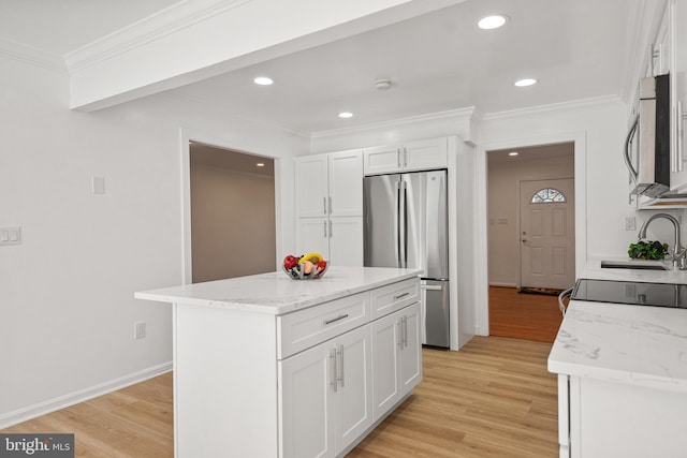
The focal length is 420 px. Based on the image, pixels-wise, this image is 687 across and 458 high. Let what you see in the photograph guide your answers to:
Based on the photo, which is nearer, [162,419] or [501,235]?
[162,419]

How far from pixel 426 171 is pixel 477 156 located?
0.76 m

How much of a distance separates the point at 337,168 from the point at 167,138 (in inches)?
72.5

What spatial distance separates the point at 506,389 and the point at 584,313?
1857 millimetres

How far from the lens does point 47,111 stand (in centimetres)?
285

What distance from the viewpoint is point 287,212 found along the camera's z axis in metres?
5.01

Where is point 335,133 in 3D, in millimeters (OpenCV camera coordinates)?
(-99, -1174, 5215)

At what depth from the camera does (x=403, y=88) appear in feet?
11.9

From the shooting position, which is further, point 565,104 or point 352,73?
point 565,104

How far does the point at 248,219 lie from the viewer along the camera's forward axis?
8.52 meters

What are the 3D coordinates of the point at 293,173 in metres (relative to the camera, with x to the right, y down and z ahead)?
(-0.60, -0.67, 5.11)

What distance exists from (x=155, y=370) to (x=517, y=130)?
13.5 feet

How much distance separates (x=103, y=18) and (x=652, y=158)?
2.66m

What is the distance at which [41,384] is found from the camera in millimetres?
2795

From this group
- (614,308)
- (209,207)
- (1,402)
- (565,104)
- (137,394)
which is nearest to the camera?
(614,308)

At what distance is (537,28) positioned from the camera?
2527 millimetres

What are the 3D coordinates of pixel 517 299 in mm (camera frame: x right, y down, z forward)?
(2778, 1128, 6762)

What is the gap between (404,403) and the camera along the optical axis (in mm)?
2885

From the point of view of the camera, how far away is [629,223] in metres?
3.87

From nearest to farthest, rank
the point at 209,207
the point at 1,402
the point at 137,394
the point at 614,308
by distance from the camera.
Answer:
the point at 614,308, the point at 1,402, the point at 137,394, the point at 209,207

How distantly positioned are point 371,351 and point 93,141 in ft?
8.20

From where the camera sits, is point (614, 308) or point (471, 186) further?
point (471, 186)

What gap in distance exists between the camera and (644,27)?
2180 millimetres
